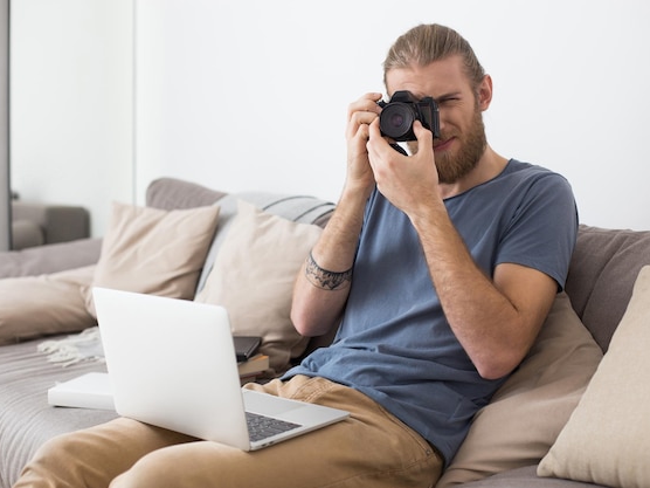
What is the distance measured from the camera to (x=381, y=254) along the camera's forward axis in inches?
73.3

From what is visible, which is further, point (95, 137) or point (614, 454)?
point (95, 137)

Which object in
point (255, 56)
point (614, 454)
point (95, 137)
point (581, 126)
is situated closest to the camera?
point (614, 454)

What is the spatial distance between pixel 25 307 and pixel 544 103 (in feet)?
4.73

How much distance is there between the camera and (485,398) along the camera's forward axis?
68.9 inches

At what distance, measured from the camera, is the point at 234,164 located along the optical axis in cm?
330

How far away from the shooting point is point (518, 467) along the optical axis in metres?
1.62

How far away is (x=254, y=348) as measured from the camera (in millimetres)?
2142

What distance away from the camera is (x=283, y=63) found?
9.99ft

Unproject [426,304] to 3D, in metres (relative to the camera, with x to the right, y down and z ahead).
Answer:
(0.18, 0.11, 1.74)

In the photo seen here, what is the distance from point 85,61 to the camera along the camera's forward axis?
3826mm

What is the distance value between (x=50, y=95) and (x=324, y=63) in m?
1.40

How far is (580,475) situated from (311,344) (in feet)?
3.19

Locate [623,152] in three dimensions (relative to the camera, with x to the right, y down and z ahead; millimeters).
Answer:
(655, -200, 2123)

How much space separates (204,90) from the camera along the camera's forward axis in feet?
11.3

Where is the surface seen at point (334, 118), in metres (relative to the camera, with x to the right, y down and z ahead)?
(0.03, -0.37, 2.84)

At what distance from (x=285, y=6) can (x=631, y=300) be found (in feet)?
5.71

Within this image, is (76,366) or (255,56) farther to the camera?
(255,56)

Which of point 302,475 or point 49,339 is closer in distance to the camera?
point 302,475

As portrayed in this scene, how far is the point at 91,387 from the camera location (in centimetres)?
204

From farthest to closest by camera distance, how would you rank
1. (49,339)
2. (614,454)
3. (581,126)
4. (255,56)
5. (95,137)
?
(95,137)
(255,56)
(49,339)
(581,126)
(614,454)

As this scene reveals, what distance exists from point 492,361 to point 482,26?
106cm

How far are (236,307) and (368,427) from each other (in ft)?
2.60
